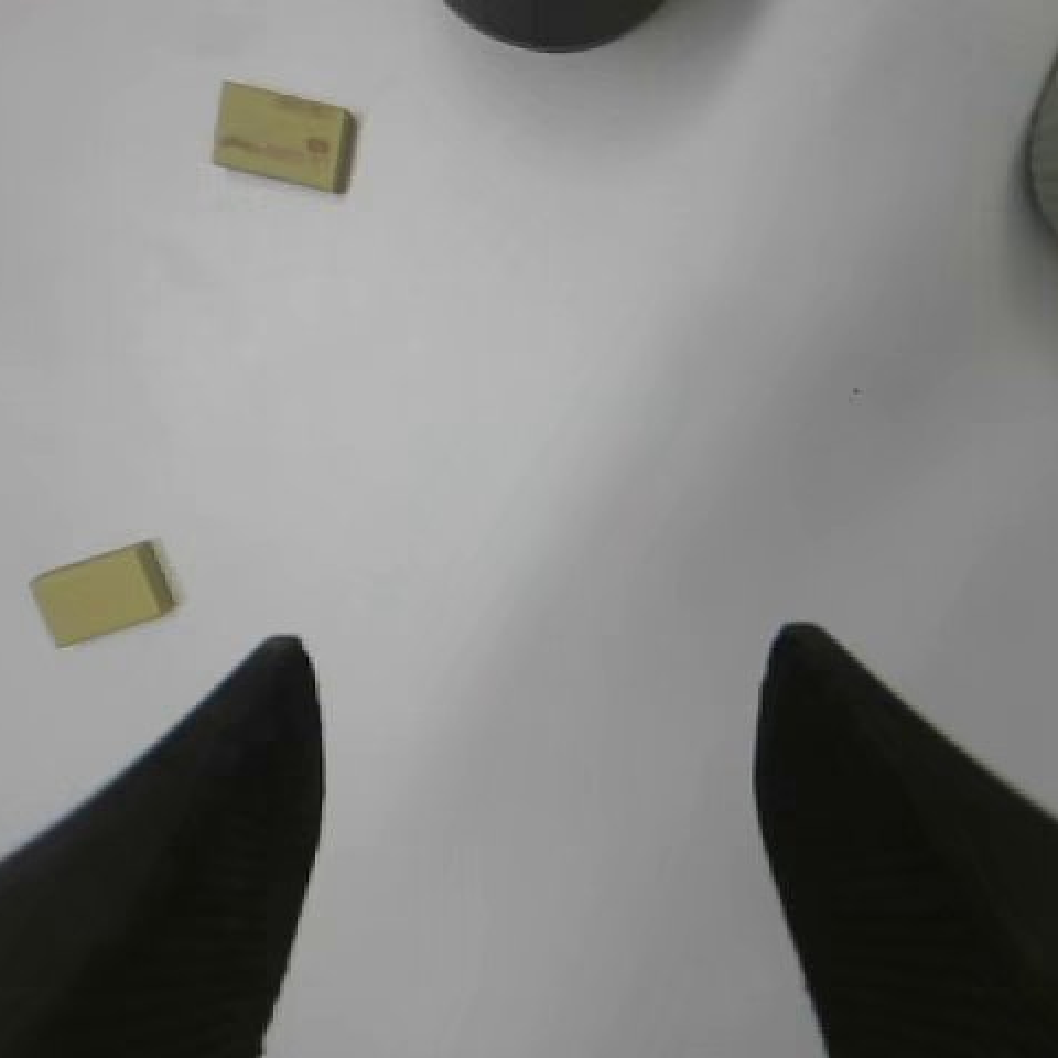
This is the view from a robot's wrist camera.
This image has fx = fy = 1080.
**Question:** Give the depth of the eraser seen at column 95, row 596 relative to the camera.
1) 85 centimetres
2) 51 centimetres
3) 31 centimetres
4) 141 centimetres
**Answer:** 3

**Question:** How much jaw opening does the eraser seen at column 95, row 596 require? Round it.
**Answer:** 2 centimetres

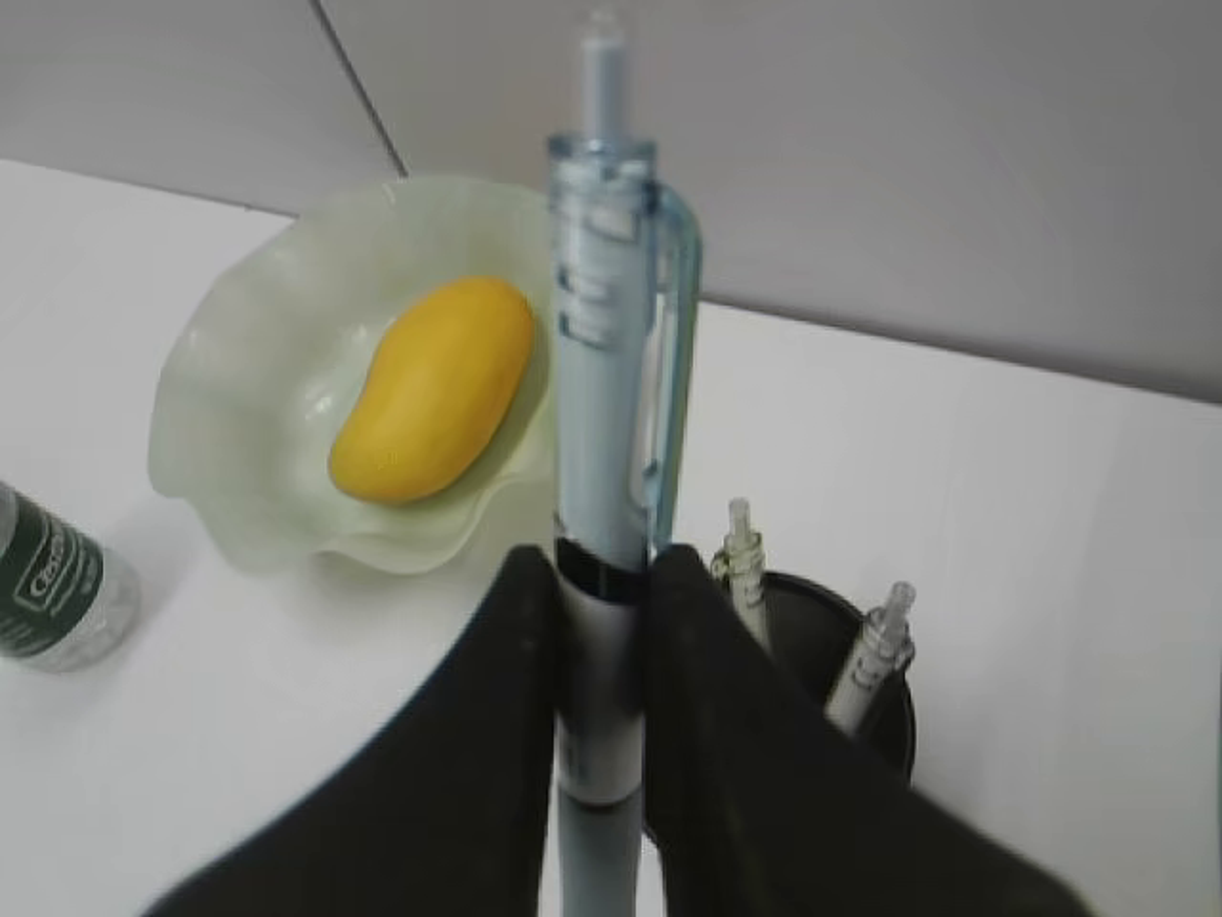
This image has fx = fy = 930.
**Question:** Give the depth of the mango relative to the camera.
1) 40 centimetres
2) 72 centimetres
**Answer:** 1

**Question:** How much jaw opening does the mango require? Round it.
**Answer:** 6 centimetres

